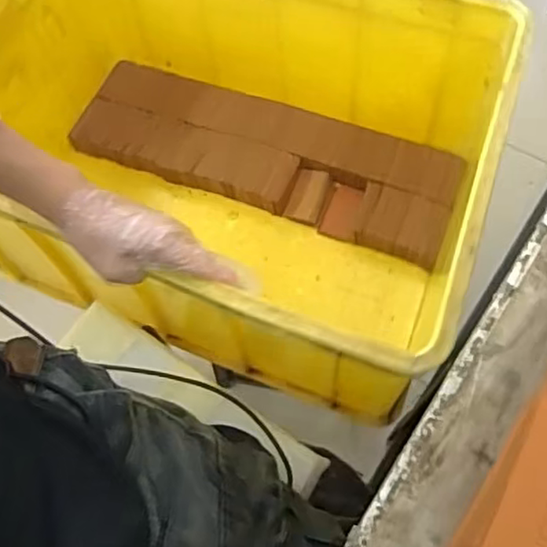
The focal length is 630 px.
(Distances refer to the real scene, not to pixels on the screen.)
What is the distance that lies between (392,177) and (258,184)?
18.3 centimetres

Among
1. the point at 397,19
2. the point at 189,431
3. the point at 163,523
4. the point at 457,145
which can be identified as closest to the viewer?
the point at 163,523

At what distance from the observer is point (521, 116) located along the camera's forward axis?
149.2 cm

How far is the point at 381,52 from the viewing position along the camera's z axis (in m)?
0.73

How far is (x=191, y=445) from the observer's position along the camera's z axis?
550 millimetres

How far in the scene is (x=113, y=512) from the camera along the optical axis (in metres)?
0.46

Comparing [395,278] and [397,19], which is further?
[395,278]

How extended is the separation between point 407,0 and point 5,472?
582 millimetres

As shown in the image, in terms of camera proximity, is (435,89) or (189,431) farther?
(435,89)

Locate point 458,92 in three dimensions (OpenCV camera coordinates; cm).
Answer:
(23.1, -22.7, 75.9)

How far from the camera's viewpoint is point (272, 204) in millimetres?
865

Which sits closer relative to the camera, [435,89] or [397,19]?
[397,19]

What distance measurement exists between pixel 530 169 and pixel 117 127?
0.91 metres

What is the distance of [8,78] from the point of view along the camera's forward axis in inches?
29.34

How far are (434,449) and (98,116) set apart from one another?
2.371 feet

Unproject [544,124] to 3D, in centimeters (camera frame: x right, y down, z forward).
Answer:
(64.9, -35.9, 147.1)

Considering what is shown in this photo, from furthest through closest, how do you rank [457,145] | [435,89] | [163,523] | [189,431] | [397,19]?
[457,145] > [435,89] > [397,19] > [189,431] > [163,523]

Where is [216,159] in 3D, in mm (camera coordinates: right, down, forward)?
(-80, -162, 868)

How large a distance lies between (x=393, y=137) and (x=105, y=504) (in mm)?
615

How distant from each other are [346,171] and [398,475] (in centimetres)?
54.3

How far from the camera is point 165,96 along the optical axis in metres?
0.93

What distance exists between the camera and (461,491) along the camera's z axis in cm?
37.2

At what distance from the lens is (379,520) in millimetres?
371
